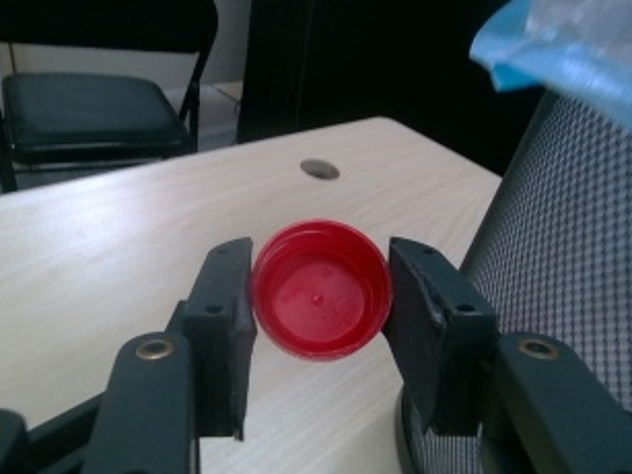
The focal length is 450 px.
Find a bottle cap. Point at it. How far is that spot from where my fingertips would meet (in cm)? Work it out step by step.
Where the fingertips would meet: at (316, 277), depth: about 11.4 cm
Bottle cap: at (318, 289), depth: about 10.2 cm
Forward = object depth - fingertip depth = 10.2 - 11.4 = -1.2 cm
Right of the fingertips: about 0.0 cm
Down from the fingertips: about 0.2 cm
Total distance = sqrt(forward^2 + right^2 + down^2) = sqrt((-1.2)^2 + 0.0^2 + 0.2^2) = 1.2 cm
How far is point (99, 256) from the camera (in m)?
0.35
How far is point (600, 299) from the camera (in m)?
0.15
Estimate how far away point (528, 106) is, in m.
1.36
